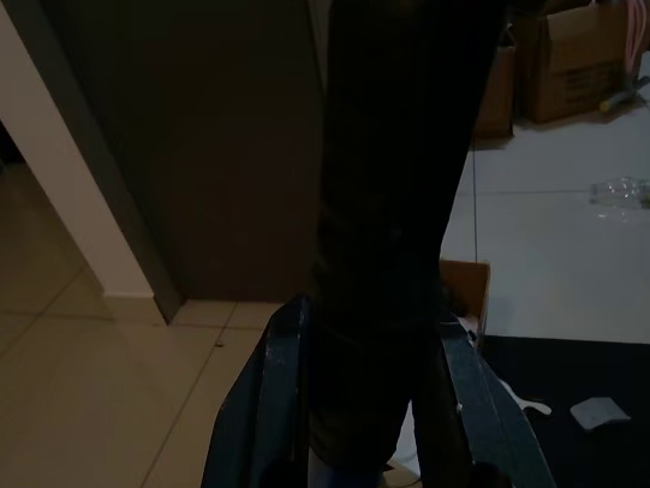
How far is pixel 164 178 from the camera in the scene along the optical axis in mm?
944

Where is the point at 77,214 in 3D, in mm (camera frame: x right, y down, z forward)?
(-495, -59, 958)

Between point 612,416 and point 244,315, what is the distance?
2.393 ft

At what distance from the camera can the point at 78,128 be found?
0.866 metres

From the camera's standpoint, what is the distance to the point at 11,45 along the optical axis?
2.535 feet

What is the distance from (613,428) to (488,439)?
0.824 metres

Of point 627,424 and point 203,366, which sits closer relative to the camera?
point 627,424

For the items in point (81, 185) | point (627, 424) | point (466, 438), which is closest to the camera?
point (466, 438)

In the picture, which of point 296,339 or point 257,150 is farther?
point 257,150

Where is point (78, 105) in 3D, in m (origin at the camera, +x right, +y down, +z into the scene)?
(-0.445, -0.251, 0.866)

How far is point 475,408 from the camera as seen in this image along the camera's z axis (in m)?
0.071

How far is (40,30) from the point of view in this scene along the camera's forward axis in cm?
79.8

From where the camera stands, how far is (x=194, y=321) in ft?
3.605

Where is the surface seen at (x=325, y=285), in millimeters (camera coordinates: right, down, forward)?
(0, 7, 79)

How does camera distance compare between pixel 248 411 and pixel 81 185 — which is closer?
pixel 248 411

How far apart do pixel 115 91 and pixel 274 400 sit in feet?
3.008

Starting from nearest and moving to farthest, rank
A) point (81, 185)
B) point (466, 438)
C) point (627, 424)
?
point (466, 438) → point (627, 424) → point (81, 185)

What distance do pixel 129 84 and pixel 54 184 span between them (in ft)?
0.841

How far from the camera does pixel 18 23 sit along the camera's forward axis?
76.2 centimetres

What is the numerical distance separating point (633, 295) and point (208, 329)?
34.87 inches

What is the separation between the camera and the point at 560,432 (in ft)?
2.424

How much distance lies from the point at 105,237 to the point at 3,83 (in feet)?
1.057

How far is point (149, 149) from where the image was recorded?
2.994 feet
